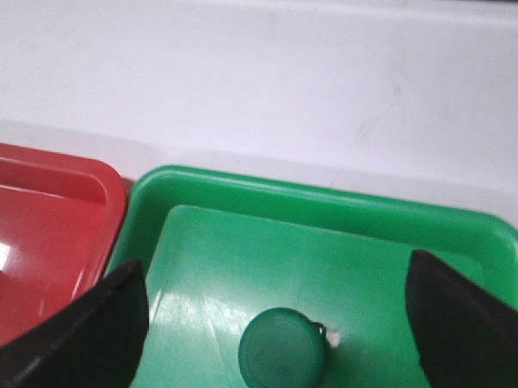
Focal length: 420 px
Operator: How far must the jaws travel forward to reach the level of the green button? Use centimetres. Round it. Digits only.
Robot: 5
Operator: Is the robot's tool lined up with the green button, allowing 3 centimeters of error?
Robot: nope
